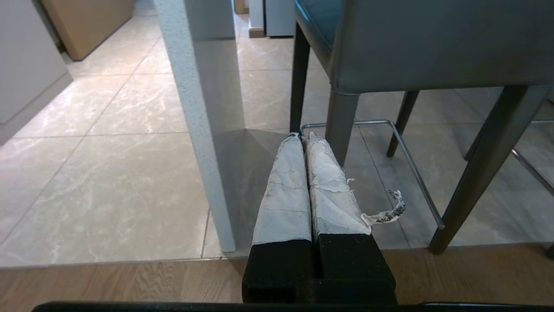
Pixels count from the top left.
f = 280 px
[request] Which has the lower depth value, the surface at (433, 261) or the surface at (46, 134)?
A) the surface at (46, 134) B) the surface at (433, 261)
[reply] B
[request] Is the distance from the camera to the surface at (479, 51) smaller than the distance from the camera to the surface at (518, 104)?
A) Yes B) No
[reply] A
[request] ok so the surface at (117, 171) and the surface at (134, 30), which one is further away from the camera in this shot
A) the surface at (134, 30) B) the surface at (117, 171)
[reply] A
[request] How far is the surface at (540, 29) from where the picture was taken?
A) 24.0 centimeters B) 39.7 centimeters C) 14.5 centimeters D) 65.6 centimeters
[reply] B
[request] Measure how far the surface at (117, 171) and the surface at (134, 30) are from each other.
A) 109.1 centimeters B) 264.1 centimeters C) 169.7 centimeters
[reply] C
